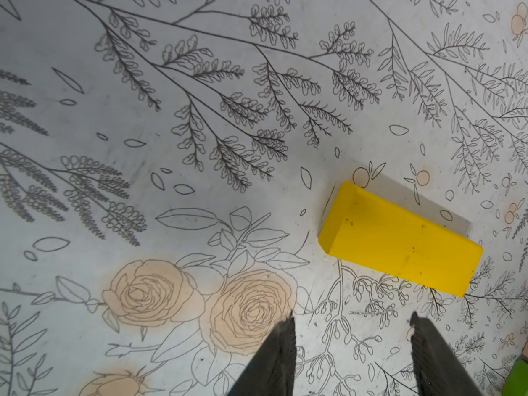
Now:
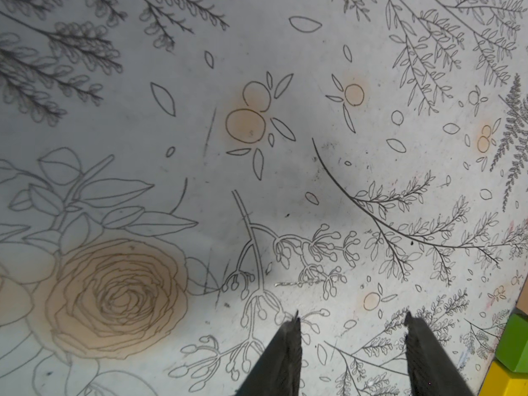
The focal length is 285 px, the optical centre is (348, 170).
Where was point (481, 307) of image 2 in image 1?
[494, 350]
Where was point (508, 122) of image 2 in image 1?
out of view
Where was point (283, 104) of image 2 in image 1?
[376, 183]
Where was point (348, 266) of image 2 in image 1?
[400, 304]
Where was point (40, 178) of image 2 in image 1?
[228, 225]
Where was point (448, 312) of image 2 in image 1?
[467, 350]
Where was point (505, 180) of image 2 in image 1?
[523, 247]
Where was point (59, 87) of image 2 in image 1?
[251, 169]
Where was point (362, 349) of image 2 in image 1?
[400, 373]
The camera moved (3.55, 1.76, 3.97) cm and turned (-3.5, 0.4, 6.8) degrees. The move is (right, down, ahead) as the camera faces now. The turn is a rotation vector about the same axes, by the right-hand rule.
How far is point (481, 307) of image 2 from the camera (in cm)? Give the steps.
In image 1: (494, 350)
Lens distortion: small, but non-square pixels can throw off triangulation
Depth ≈ 17.2 cm
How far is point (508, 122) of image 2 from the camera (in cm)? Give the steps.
In image 1: out of view, so can't triangulate
Depth ≈ 15.2 cm
